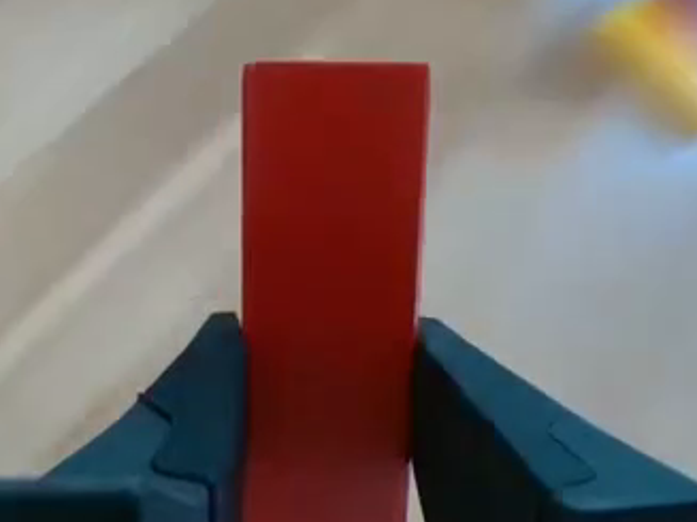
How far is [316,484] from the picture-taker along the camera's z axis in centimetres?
10.3

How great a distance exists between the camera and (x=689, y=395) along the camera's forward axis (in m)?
0.34

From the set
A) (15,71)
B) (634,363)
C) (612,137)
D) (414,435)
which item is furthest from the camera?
(612,137)

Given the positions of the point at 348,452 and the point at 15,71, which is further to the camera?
the point at 15,71

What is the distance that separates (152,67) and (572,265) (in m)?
0.23

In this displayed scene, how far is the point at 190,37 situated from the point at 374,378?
27.7cm

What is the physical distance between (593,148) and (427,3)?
120 mm

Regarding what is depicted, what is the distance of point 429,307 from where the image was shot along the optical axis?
320mm

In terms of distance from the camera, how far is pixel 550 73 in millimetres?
397

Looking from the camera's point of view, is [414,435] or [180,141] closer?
[414,435]

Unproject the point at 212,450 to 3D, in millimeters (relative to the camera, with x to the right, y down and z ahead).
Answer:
(-13, 18, 64)

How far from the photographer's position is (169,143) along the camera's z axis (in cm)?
31.4

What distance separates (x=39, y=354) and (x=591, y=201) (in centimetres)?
27.7

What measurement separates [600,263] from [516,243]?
4.5 cm

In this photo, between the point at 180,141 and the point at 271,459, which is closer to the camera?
the point at 271,459

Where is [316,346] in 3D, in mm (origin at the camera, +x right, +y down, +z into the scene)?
(-5, 12, 99)

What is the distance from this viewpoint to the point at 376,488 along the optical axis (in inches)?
4.05

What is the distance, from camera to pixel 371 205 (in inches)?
3.82

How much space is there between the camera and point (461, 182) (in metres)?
0.35

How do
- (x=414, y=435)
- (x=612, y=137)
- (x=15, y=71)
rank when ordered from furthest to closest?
(x=612, y=137) > (x=15, y=71) > (x=414, y=435)

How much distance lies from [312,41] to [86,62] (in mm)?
115

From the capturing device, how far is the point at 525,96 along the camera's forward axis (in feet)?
1.26

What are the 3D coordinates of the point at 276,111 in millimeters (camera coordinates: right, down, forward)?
(-10, -21, 94)
